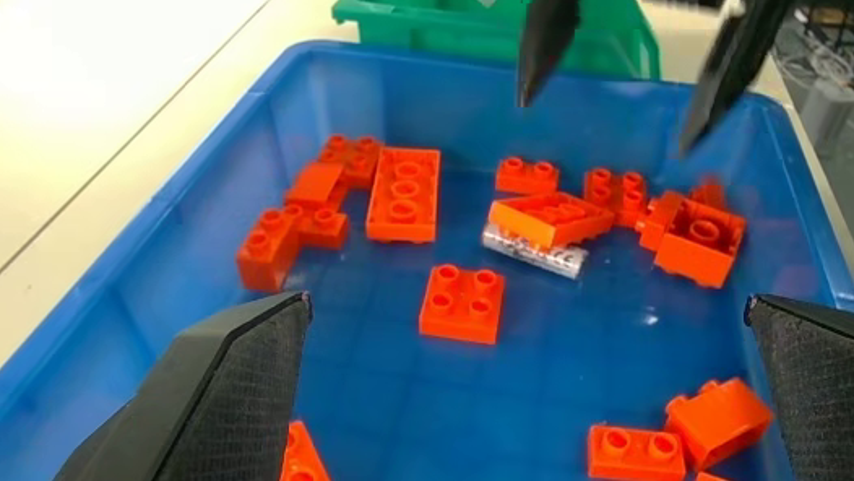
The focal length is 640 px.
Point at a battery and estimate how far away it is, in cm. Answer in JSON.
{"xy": [531, 252], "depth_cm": 27.7}
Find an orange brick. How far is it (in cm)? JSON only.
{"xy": [552, 215], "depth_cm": 27.6}
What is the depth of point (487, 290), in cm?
25.7
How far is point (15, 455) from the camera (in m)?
0.159
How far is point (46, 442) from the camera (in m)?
0.169
